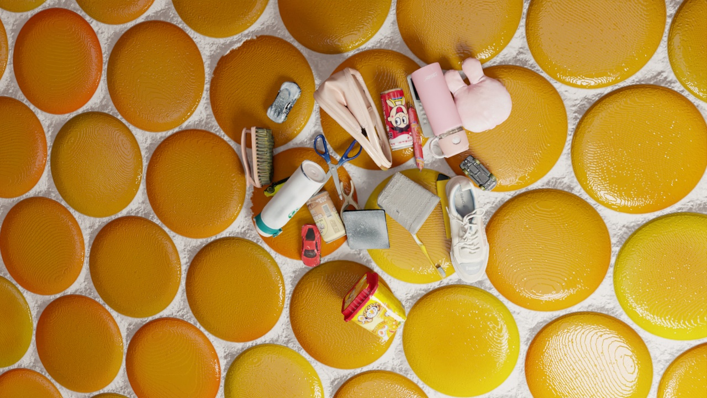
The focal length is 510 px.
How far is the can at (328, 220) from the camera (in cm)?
119.5
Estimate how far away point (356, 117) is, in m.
1.056
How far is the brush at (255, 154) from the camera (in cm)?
121.3
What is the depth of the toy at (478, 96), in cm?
110.4
